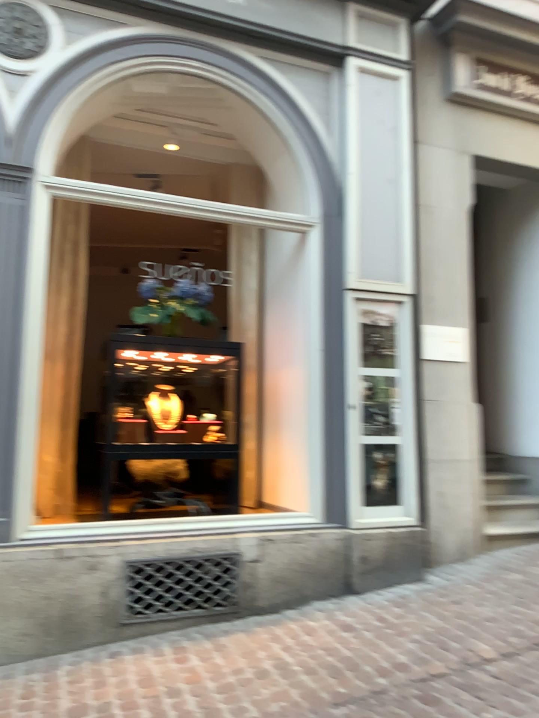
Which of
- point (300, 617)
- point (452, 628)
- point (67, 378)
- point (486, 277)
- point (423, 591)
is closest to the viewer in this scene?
point (452, 628)

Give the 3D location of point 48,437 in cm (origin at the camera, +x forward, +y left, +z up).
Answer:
(399, 148, -58)

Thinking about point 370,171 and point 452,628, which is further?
point 370,171

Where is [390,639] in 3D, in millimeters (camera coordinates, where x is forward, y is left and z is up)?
(3064, -628, -1487)

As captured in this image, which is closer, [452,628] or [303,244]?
[452,628]

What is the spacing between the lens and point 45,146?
3.49m

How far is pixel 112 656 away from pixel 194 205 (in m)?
2.69

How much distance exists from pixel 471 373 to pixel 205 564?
2.45 m

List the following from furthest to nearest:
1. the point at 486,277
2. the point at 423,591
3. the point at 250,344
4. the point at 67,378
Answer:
the point at 486,277 → the point at 250,344 → the point at 67,378 → the point at 423,591

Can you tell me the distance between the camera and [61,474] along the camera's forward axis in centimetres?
409

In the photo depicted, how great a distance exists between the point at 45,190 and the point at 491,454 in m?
3.58

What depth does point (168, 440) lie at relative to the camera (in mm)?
4133

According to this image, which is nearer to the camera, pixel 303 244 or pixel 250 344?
pixel 303 244

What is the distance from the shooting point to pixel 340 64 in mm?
4277

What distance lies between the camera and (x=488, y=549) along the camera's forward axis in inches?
172

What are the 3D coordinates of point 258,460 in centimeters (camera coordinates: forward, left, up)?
(439, 7, -80)

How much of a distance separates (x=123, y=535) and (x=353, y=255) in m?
2.34

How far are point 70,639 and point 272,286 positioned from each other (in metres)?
2.72

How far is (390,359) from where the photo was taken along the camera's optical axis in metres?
4.30

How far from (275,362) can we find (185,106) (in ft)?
6.27

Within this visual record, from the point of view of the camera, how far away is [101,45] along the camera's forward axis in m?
3.73

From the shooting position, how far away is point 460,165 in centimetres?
446

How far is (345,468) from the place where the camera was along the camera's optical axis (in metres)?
3.95
